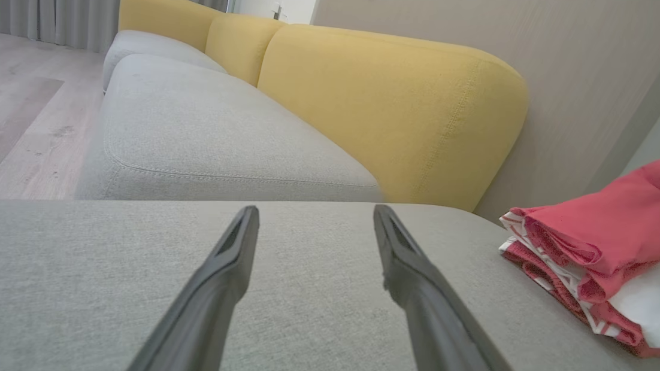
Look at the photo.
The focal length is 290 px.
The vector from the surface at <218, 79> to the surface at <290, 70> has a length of 30.3 cm.
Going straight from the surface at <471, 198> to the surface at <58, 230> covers 82.5 cm.
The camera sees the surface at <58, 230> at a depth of 18.8 cm.
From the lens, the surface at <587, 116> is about 67.7 cm away.
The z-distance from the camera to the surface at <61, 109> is 121.8 cm.
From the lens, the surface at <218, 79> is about 101.2 cm away.
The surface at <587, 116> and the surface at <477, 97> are 28.5 cm apart.
